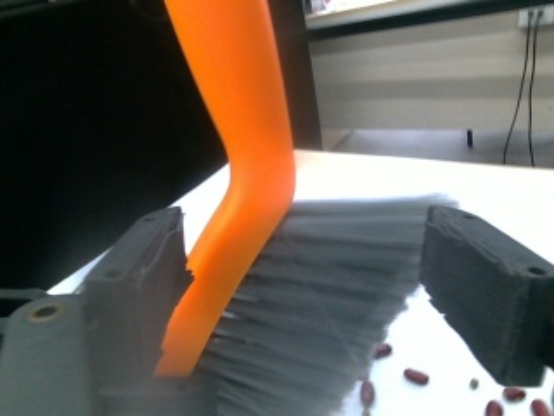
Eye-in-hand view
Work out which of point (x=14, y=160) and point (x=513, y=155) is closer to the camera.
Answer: point (x=14, y=160)
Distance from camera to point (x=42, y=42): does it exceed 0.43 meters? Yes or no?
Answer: yes
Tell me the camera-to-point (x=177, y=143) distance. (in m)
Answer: 1.40 meters
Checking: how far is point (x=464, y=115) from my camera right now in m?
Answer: 1.34 meters
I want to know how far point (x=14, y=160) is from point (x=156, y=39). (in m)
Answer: 0.61 meters
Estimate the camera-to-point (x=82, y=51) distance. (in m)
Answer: 1.11 meters
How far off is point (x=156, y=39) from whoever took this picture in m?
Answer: 1.29 meters
